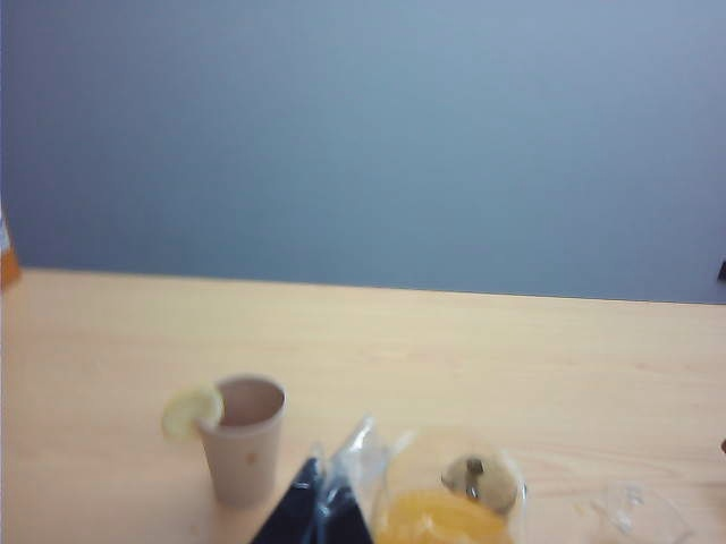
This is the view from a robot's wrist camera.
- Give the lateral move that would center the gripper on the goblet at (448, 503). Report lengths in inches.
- 1.9 in to the right
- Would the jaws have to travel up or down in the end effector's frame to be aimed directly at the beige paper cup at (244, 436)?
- down
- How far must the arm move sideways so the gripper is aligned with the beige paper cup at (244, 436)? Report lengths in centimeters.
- 9.4 cm to the left
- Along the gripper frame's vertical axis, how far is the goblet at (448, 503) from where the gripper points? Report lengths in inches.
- 6.5 in down
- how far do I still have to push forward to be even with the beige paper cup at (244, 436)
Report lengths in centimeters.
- 22.7 cm
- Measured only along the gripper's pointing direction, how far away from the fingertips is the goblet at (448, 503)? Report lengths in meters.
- 0.119 m
